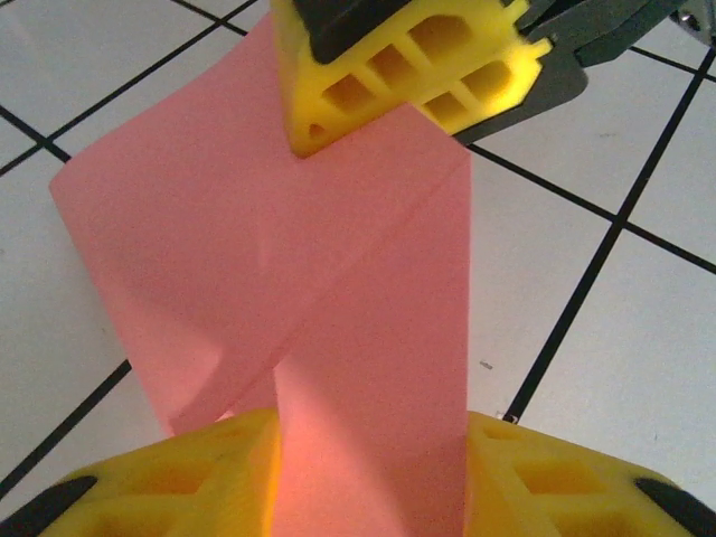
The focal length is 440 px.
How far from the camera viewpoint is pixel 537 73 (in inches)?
3.60

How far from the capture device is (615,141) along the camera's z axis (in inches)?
6.93

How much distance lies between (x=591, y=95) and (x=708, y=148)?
4.9 centimetres

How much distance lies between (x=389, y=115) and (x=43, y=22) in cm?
21.7

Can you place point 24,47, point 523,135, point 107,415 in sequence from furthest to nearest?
1. point 24,47
2. point 523,135
3. point 107,415

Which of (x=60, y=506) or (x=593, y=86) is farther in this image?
(x=593, y=86)

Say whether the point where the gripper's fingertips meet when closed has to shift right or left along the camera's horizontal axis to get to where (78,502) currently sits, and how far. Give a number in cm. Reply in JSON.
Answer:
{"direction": "left", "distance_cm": 3.9}

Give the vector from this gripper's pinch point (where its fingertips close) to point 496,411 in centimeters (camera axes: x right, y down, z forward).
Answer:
(3.8, 0.6, 3.2)

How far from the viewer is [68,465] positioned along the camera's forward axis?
0.119 meters

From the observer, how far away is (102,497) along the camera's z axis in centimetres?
6.0

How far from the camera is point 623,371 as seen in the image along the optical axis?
0.429 ft

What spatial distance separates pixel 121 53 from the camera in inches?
8.03

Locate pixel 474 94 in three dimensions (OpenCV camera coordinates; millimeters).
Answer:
(26, -38, 96)

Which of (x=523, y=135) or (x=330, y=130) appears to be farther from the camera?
(x=523, y=135)

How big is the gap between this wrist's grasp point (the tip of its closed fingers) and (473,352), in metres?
0.054

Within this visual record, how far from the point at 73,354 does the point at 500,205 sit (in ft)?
0.492

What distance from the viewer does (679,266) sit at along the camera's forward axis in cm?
14.8

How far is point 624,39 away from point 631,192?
0.304 ft

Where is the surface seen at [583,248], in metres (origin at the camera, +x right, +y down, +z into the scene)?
(0.078, -0.008, 0.152)

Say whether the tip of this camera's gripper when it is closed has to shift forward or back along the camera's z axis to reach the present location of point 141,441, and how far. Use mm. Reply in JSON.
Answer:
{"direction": "forward", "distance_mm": 28}

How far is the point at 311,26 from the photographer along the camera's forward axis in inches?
3.19

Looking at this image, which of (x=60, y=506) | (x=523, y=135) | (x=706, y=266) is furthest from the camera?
(x=523, y=135)

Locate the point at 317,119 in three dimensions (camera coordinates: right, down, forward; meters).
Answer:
(-0.009, -0.034, 0.098)

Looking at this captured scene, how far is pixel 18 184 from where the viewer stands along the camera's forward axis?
16.6 cm

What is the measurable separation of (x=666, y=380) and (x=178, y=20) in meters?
0.253

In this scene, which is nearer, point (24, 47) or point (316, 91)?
point (316, 91)

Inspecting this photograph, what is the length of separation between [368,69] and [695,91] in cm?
18.2
